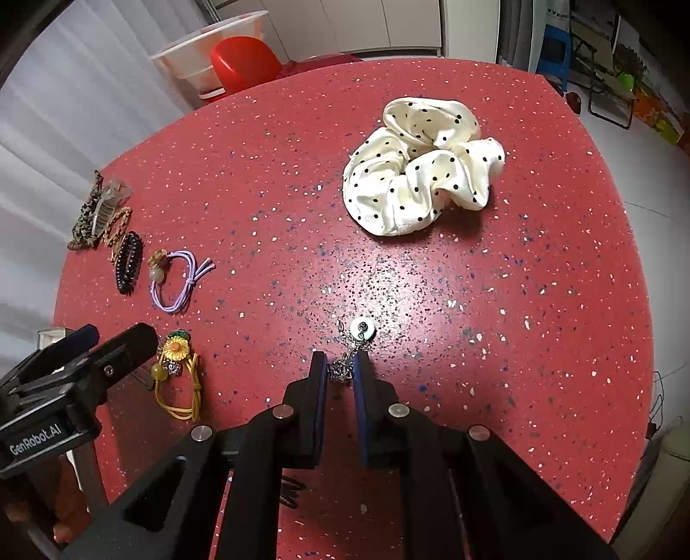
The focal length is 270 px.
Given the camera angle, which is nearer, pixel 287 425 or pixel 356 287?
pixel 287 425

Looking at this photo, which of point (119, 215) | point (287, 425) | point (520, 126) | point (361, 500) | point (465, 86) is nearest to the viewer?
point (287, 425)

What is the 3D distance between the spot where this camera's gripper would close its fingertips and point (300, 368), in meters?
0.024

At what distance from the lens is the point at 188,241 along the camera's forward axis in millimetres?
187

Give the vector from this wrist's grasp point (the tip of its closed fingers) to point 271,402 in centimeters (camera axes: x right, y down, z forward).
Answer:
(-3.9, 2.5, 0.9)

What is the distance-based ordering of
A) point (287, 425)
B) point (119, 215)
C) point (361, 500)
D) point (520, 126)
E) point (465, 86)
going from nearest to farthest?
point (287, 425) < point (361, 500) < point (520, 126) < point (465, 86) < point (119, 215)

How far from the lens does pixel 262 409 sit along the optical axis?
5.44 inches

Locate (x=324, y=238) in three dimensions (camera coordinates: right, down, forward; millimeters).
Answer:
(-8, -34, 158)

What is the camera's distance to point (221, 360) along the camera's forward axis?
0.152 metres

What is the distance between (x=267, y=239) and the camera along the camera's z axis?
0.167 metres

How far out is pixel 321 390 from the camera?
89 millimetres

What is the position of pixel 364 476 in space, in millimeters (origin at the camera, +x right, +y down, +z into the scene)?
(14, 96, 116)

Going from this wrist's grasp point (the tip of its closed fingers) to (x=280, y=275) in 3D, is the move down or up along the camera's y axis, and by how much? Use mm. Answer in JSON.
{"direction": "up", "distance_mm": 48}

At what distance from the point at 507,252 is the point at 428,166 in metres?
0.068

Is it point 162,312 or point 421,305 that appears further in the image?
point 162,312

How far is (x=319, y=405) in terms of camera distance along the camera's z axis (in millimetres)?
81

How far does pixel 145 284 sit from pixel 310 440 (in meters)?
0.210

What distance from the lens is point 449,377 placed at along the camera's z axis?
4.77 inches

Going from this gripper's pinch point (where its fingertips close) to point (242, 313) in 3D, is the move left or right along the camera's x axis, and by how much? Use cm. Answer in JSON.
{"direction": "left", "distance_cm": 6.0}

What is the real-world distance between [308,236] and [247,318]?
0.063m

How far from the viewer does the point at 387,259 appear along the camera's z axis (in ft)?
0.475

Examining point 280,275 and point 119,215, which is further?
point 119,215

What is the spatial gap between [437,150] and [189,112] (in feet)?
3.714

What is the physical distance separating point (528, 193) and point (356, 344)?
150mm

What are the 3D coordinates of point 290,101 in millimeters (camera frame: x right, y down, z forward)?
(-48, -195, 214)

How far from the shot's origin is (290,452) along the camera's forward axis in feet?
0.202

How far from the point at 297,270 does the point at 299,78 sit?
241mm
